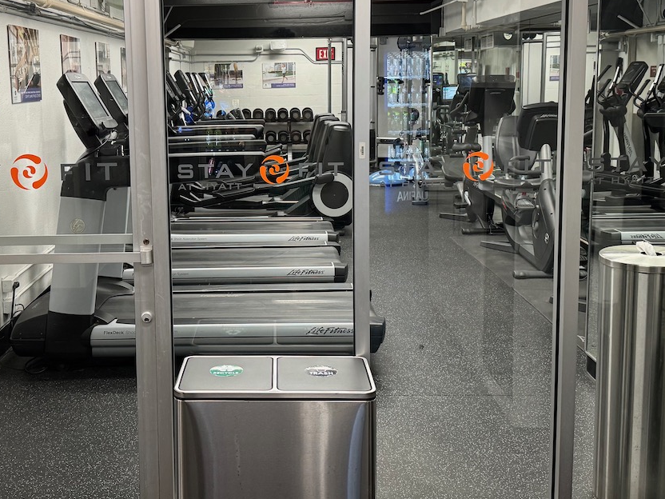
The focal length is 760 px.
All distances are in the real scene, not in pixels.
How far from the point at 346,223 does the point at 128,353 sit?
1.23 m

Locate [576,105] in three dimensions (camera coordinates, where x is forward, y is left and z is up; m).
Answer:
(2.77, -0.86, 0.51)

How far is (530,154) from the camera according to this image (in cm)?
297

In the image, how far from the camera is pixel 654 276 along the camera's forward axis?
3018mm

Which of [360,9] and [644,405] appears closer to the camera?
[360,9]

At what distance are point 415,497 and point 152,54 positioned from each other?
6.58 ft

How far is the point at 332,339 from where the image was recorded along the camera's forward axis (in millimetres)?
3751

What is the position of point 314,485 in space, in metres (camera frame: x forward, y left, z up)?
(2.55, 0.06, -0.76)

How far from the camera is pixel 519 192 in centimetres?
308

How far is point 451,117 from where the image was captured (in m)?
3.01

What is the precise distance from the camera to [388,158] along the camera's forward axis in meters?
3.00

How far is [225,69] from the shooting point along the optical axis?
9.53 feet

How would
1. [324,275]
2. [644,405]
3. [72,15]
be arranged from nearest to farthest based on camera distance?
[72,15]
[644,405]
[324,275]

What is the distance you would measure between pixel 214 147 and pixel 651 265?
1729mm

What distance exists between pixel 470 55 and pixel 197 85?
41.9 inches

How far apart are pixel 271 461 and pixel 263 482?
7 centimetres

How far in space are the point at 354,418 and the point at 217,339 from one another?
103 cm

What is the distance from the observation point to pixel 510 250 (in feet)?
10.4

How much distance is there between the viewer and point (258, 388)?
2524 mm

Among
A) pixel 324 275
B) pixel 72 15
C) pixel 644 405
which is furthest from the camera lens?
pixel 324 275

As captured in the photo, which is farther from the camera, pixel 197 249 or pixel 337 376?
pixel 197 249

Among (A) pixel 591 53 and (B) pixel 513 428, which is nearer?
(A) pixel 591 53

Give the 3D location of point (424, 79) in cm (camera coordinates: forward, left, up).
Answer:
(301, -36, 67)
